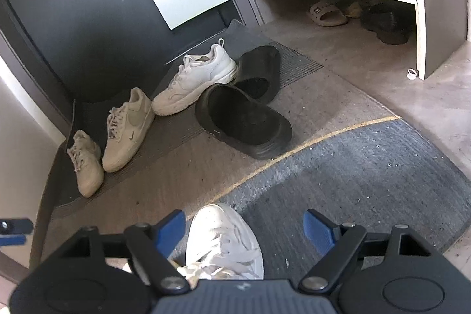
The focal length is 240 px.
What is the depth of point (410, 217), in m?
0.274
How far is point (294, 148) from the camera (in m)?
0.437
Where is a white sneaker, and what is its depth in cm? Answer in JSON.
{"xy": [200, 72], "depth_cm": 64.4}
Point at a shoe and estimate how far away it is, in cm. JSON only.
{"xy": [223, 248], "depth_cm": 26.4}
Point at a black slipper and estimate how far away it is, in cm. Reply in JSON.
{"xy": [247, 125], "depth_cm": 47.1}
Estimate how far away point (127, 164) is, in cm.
62.6
